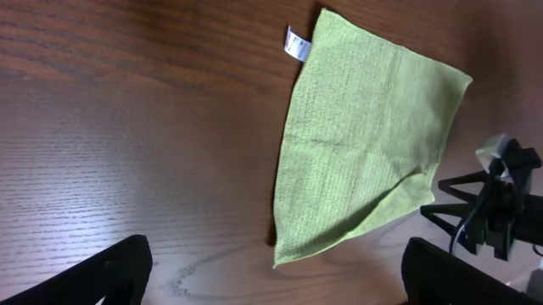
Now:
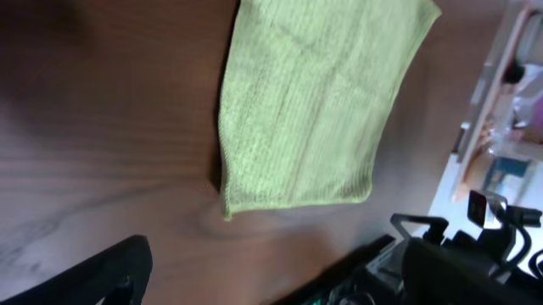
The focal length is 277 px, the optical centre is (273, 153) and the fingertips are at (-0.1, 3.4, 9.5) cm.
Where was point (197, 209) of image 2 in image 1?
[266, 260]
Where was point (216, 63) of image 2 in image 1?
[271, 173]
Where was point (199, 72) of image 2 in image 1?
[262, 179]
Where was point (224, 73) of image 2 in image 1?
[276, 177]
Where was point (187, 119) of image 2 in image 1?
[255, 208]
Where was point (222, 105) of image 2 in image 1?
[276, 196]
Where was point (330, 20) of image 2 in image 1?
[355, 121]
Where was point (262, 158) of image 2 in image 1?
[312, 223]
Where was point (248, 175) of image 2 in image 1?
[301, 235]
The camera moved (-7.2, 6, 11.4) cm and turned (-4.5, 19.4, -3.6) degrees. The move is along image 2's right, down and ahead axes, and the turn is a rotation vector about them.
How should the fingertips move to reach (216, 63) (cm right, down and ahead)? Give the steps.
Match in image 1: (271, 173)
Lens distortion: small
Corrected for the turn = (271, 173) rotated by (4.5, -19.4, 3.6) degrees = (173, 148)
Parallax in y = 148 - 63 = 85 px
Pixels from centre = 148 - 153 = -5 px
Depth = (focal length * move down - pixels from centre * move ahead) / parallax = (277 * 6 - (-5) * 11.4) / 85 = (1662 - (-57)) / 85 = 1719 / 85 = 20.2 cm
Right of the camera = (x - centre x) * depth / focal length = (216 - 273) * 20.2 / 277 = -4.2 cm
Down from the camera = (y - centre y) * depth / focal length = (63 - 153) * 20.2 / 277 = -6.6 cm
Offset = (right, down, depth) - fingertips = (-4.2, -6.6, 20.2) - (-0.1, 3.4, 9.5) = (-4.1, -10.0, 10.7) cm
Would closing now pinch that exact spot? no
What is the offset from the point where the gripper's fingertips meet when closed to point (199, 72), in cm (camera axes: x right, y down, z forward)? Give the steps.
Match in image 1: (262, 179)
Lens distortion: small
Corrected for the turn = (262, 179) rotated by (4.5, -19.4, 3.6) degrees = (162, 154)
Parallax in y = 154 - 72 = 82 px
Pixels from centre = 154 - 153 = 1 px
Depth = (focal length * move down - pixels from centre * move ahead) / parallax = (277 * 6 - 1 * 11.4) / 82 = (1662 - 11.4) / 82 = 1650.6 / 82 = 20.1 cm
Right of the camera = (x - centre x) * depth / focal length = (199 - 273) * 20.1 / 277 = -5.4 cm
Down from the camera = (y - centre y) * depth / focal length = (72 - 153) * 20.1 / 277 = -5.9 cm
Offset = (right, down, depth) - fingertips = (-5.4, -5.9, 20.1) - (-0.1, 3.4, 9.5) = (-5.3, -9.3, 10.6) cm
Would closing now pinch that exact spot? no
